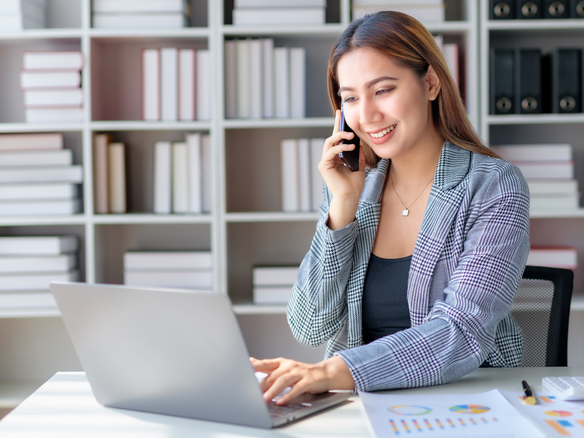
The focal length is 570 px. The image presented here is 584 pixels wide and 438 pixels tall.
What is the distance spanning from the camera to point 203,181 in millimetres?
2281

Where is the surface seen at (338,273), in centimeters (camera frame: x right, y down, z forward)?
(10, 12, 127)

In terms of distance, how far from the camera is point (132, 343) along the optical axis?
2.50 ft

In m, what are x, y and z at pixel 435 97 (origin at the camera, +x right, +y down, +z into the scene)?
(0.34, -0.29, 1.33)

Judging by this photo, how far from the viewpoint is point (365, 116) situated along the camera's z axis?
126 centimetres

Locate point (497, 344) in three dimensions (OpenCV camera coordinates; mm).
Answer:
(443, 271, 1210)

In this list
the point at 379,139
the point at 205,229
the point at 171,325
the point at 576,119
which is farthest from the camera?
the point at 205,229

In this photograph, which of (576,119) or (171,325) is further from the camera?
(576,119)

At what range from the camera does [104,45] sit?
2.43 m

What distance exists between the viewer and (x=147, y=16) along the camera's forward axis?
2.21 metres

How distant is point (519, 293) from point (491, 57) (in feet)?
3.68

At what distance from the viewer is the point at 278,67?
2232 millimetres

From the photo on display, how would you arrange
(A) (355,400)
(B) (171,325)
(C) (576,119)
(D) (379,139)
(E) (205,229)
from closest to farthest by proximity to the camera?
1. (B) (171,325)
2. (A) (355,400)
3. (D) (379,139)
4. (C) (576,119)
5. (E) (205,229)

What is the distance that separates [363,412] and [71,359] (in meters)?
2.09

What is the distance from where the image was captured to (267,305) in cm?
226

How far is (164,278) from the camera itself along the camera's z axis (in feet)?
7.49

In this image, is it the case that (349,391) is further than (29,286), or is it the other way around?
(29,286)

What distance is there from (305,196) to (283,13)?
28.2 inches

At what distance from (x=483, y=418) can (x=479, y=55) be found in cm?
175

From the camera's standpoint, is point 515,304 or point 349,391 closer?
point 349,391

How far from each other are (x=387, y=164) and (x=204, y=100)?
1.03 meters

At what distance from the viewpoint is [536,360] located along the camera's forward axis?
1333 mm

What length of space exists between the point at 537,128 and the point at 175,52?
1.55 m
